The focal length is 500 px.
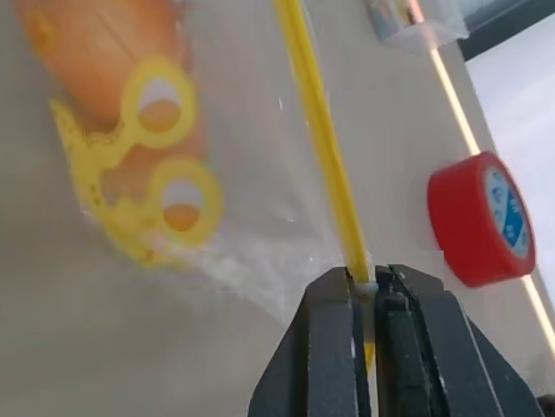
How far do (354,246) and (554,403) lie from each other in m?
0.363

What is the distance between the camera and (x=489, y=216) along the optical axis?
0.359m

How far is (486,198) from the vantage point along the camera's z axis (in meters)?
0.365

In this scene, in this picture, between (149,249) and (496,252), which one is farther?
(496,252)

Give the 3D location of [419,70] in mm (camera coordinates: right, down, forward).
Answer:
(134, -130, 458)

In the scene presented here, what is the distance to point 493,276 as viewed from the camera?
0.372 metres

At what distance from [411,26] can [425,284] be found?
378 mm

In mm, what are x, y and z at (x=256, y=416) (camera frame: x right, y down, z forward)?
(-3, 26, 61)

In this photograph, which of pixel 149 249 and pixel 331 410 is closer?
pixel 331 410

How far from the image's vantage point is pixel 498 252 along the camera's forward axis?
0.358 m

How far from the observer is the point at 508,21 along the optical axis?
0.720 m

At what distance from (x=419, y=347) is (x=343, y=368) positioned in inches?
0.47

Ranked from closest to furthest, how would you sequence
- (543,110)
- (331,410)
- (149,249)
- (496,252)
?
(331,410), (149,249), (496,252), (543,110)

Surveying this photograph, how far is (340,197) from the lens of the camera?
0.096 m

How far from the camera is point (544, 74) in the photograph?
69.1 centimetres

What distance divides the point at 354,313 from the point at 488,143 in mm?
519

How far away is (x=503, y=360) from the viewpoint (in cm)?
6.2

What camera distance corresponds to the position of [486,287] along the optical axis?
41.2 cm

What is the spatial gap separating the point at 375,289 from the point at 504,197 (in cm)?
35.8

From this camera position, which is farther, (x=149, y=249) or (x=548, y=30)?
(x=548, y=30)

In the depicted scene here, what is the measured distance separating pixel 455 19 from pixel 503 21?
0.356 meters

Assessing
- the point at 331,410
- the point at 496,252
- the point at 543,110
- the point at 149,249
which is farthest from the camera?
the point at 543,110

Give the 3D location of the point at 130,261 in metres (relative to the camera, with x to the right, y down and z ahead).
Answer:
(-0.052, 0.019, 0.178)
